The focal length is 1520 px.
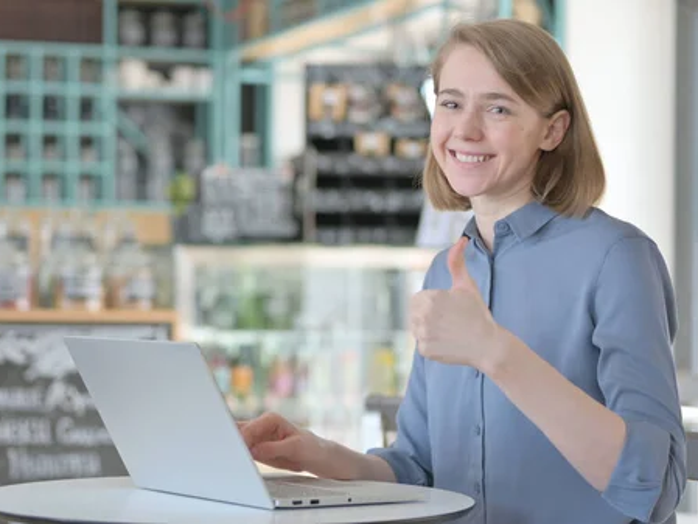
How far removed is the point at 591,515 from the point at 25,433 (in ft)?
12.0

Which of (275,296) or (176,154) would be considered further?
(176,154)

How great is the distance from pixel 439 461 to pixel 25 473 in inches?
136

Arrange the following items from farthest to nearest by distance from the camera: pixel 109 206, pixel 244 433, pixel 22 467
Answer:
pixel 109 206 > pixel 22 467 > pixel 244 433

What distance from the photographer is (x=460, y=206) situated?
2105 mm

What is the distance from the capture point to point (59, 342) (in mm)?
5185

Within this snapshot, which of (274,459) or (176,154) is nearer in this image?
(274,459)

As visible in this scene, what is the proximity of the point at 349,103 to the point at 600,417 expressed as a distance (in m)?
4.84

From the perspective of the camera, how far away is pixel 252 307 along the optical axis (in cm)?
577

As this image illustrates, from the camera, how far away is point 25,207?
36.8ft

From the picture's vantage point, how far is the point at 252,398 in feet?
19.0

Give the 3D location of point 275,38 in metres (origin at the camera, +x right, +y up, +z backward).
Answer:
(-0.51, 1.58, -10.70)

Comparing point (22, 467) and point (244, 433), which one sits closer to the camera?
point (244, 433)

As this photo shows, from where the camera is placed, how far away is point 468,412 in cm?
190

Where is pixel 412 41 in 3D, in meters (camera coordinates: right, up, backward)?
(0.37, 1.29, -8.88)

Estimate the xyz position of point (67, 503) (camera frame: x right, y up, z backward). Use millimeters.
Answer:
(-300, -257, -1615)

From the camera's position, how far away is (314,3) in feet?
32.2

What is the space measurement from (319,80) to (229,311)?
116 cm

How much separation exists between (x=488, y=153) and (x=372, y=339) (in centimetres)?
406

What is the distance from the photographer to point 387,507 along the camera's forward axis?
1613mm

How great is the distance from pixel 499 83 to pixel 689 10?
465cm

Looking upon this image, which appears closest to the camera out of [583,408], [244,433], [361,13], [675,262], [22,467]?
[583,408]

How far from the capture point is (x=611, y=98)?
6361mm
